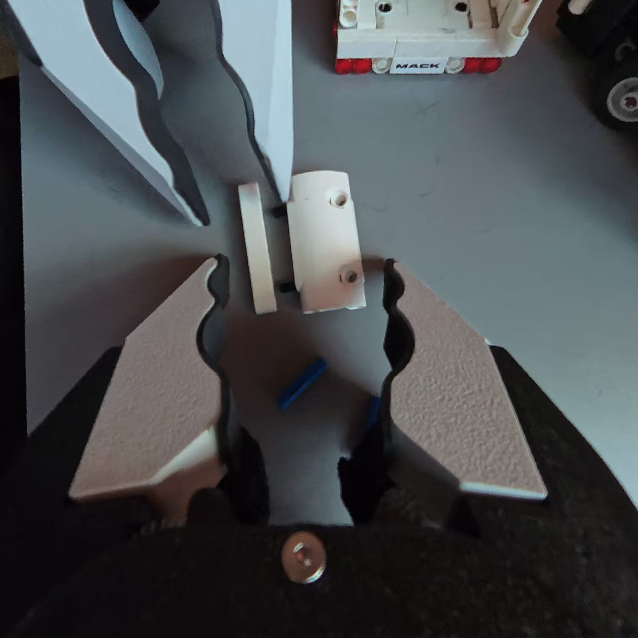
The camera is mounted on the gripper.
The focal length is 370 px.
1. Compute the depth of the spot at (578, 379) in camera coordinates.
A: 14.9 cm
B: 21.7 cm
A
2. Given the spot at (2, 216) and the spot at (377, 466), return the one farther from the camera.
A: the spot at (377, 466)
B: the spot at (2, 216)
B
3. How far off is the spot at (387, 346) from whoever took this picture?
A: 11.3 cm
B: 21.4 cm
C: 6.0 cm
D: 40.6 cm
A
